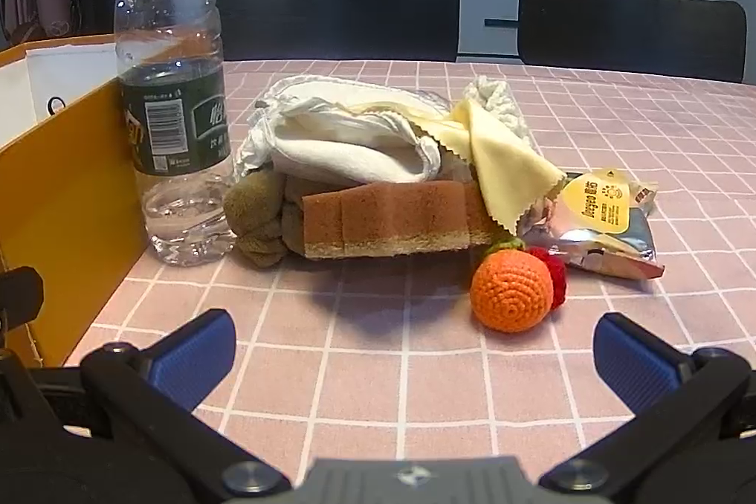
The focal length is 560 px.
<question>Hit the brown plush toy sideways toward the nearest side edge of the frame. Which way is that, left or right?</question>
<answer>left</answer>
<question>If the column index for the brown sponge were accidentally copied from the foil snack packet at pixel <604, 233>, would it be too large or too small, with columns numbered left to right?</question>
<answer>too large</answer>
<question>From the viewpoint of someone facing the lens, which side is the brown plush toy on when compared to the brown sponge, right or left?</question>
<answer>right</answer>
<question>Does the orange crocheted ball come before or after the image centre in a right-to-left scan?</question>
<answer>before</answer>
